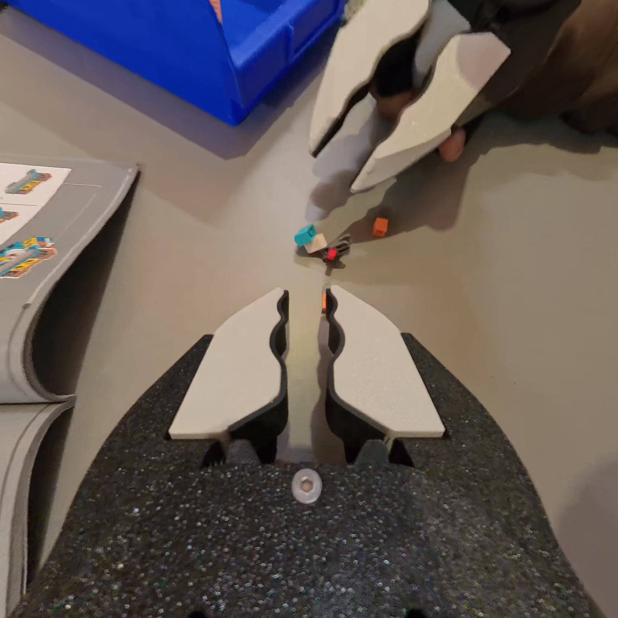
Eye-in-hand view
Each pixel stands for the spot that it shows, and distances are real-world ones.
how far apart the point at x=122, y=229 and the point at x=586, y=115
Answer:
Around 37.9 cm
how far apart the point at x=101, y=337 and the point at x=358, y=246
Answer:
Around 17.8 cm
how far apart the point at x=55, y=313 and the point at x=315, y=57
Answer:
Around 30.3 cm
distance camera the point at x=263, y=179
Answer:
Around 20.1 cm
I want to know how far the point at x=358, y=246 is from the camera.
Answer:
Around 19.0 cm
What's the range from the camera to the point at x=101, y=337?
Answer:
Around 15.9 cm
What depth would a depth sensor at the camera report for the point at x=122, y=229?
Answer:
Around 18.0 cm
